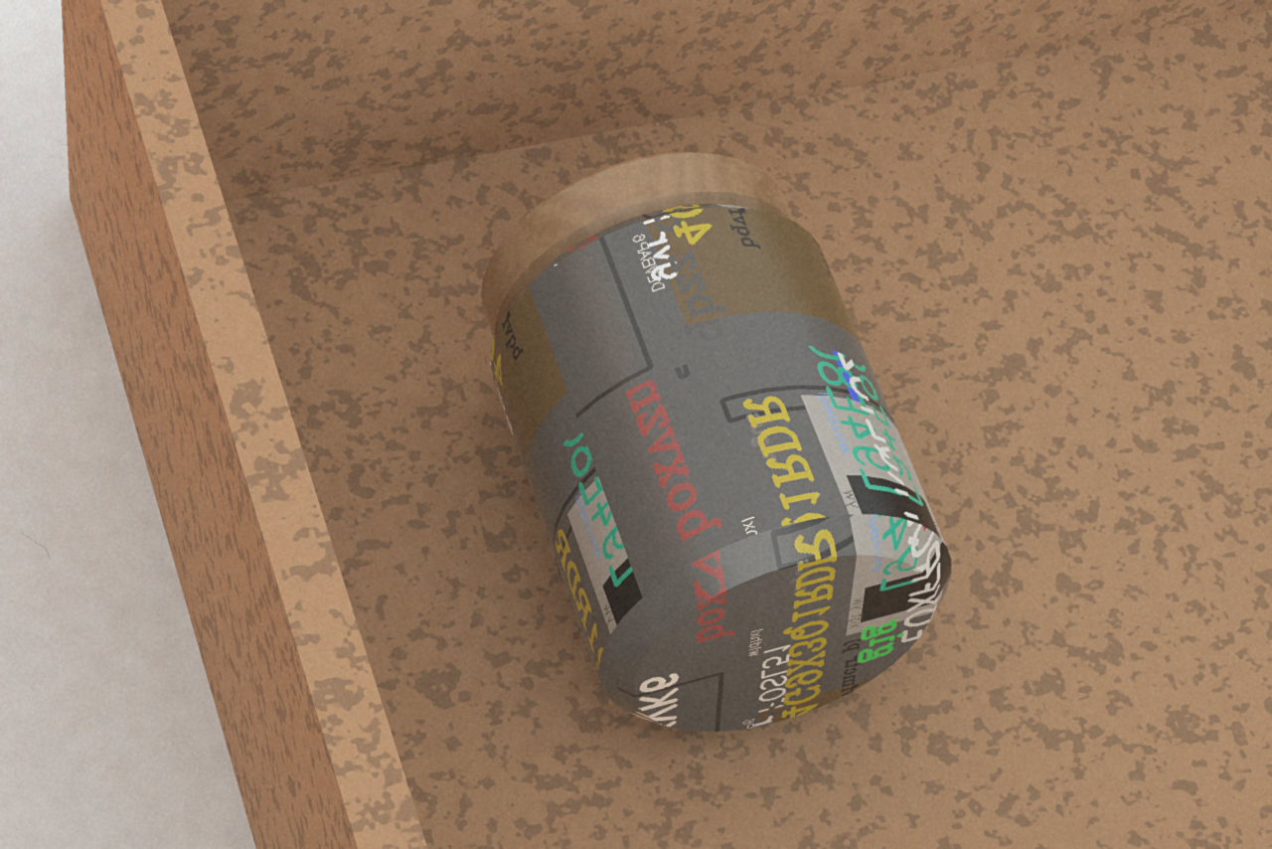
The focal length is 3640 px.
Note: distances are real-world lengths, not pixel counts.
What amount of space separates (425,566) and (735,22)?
0.517 feet

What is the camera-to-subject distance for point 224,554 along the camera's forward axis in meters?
0.736

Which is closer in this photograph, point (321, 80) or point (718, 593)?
point (718, 593)

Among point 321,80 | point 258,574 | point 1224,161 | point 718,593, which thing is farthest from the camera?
point 1224,161

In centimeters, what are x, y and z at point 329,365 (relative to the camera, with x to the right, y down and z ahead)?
(-7.1, -1.4, 84.7)

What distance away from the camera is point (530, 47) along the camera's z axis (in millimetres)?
859

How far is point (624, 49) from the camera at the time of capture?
0.870 metres

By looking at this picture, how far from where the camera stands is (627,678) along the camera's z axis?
2.502 feet

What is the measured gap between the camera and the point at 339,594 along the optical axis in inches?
26.57

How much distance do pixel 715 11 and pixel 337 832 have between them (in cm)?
27.8

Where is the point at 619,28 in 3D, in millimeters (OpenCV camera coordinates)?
(-4, -94, 863)

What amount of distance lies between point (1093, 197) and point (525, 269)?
0.174 m

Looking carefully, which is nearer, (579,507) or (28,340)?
(579,507)

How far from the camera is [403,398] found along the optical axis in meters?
0.844

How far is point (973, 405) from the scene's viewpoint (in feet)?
2.820

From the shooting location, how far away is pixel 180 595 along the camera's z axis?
31.94 inches

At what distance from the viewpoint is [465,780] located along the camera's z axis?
789 mm

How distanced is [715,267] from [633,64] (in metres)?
0.116

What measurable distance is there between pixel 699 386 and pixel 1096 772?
13.2 cm

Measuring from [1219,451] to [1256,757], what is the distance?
0.082 m

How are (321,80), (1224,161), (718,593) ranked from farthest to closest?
(1224,161), (321,80), (718,593)

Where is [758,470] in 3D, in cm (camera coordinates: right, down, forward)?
(2.5, 0.9, 74.7)
